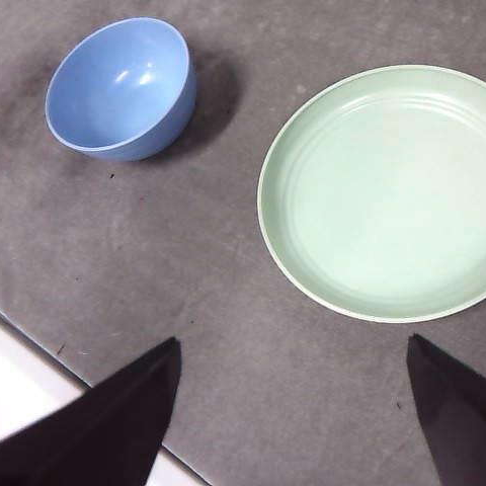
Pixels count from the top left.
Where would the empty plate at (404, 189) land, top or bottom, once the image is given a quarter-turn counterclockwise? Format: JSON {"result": "top"}
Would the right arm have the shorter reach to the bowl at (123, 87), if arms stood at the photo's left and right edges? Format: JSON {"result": "no"}
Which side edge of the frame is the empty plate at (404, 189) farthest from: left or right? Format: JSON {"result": "left"}
